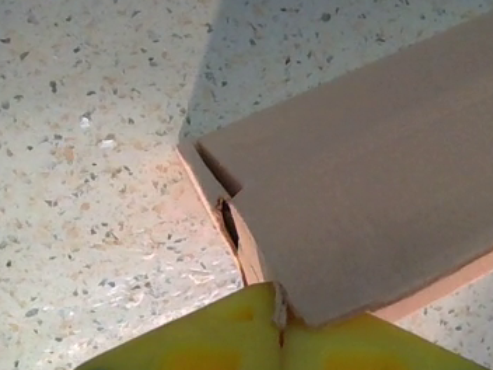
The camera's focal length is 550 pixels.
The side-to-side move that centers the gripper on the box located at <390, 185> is 2 centimeters to the right.
